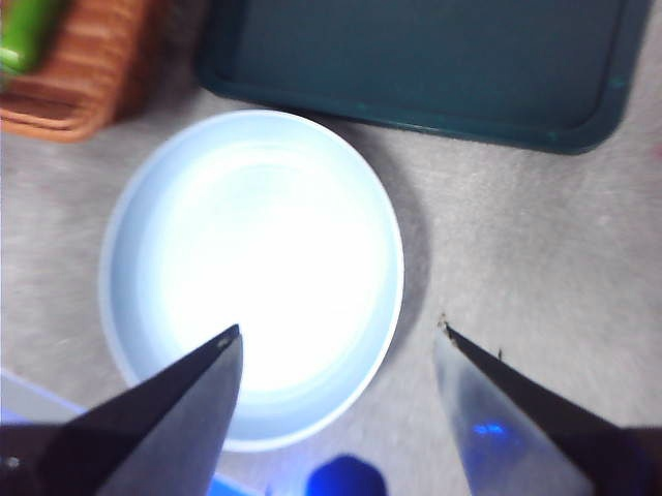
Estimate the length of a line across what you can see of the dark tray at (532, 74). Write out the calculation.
True size ≈ 26.4 cm
Edge pixels: (199, 76), (632, 76)
Size in pixels = 632 − 199 = 433 px
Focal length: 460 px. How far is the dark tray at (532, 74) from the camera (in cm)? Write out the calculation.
Distance from the camera = focal length × true size ÷ size in pixels = 460 × 26.4 ÷ 433 = 28.0 cm
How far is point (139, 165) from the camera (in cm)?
34.1
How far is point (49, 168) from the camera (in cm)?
36.7
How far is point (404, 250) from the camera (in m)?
0.276
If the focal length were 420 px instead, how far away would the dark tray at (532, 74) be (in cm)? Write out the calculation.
Distance from the camera = focal length × true size ÷ size in pixels = 420 × 26.4 ÷ 433 = 25.6 cm
